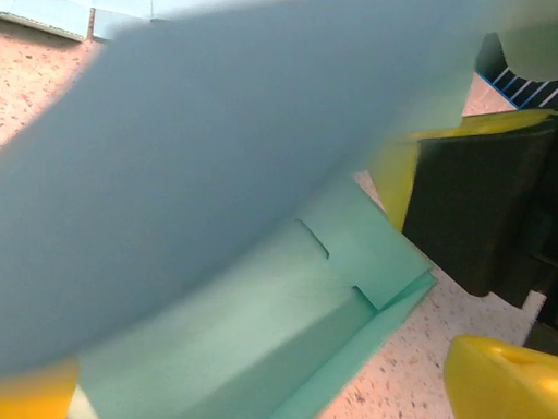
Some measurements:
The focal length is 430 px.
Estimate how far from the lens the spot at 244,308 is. 17.7 centimeters, roughly.
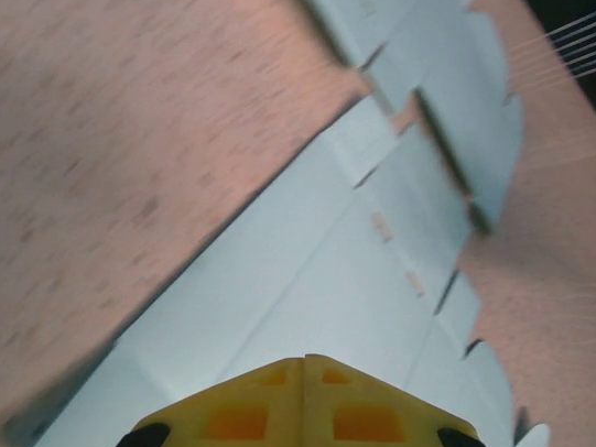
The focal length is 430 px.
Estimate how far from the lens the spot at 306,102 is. 22.4 centimeters, roughly.
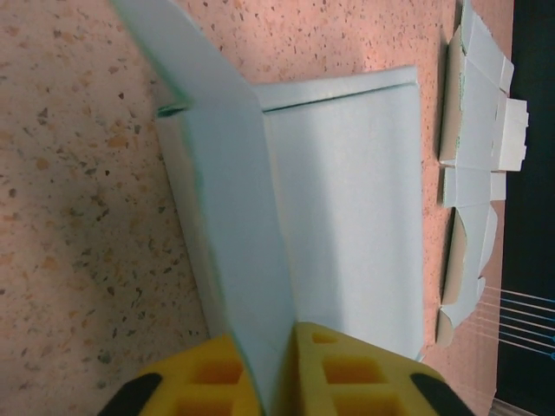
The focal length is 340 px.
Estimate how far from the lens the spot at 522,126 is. 45.9 centimeters, roughly.
